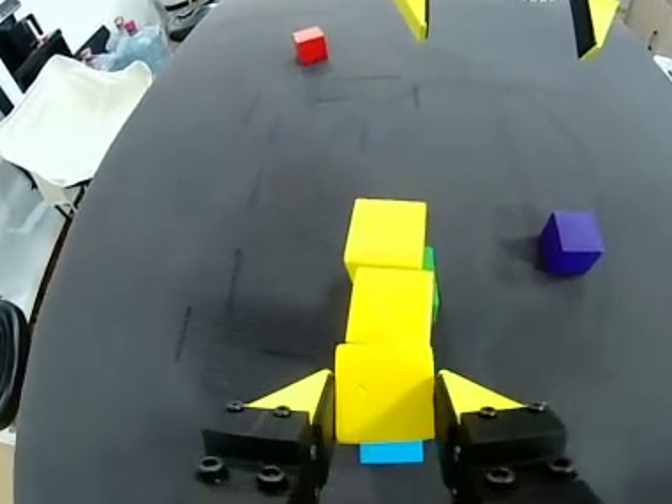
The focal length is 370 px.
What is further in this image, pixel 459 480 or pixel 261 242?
pixel 261 242

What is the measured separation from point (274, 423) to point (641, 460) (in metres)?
0.226

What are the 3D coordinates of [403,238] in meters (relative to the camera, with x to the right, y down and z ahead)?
(0.027, -0.005, 0.147)

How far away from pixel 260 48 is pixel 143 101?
0.545 ft

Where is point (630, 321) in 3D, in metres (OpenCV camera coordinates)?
(0.193, 0.050, 0.187)

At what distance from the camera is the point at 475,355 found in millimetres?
203

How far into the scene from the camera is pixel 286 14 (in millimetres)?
457

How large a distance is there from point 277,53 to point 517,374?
0.414 metres

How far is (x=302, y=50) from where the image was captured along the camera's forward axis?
357mm

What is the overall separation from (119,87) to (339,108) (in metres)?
1.231

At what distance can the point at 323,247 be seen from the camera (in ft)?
0.843

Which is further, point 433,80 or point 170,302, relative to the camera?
point 433,80

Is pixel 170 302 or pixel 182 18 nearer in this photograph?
pixel 170 302

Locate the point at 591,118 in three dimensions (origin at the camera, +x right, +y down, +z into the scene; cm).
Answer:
(24.0, -12.6, 27.5)

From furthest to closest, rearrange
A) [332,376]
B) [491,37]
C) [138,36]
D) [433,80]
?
1. [138,36]
2. [491,37]
3. [433,80]
4. [332,376]

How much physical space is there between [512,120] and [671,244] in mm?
177

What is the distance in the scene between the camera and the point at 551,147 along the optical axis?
26.6cm

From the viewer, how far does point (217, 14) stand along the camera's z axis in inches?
20.10

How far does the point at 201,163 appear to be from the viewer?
1.057 feet

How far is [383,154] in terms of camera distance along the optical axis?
28.9cm

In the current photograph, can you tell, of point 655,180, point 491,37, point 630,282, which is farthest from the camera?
point 491,37

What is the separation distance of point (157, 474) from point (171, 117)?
1.153ft

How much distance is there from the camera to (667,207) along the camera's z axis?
21.8 cm
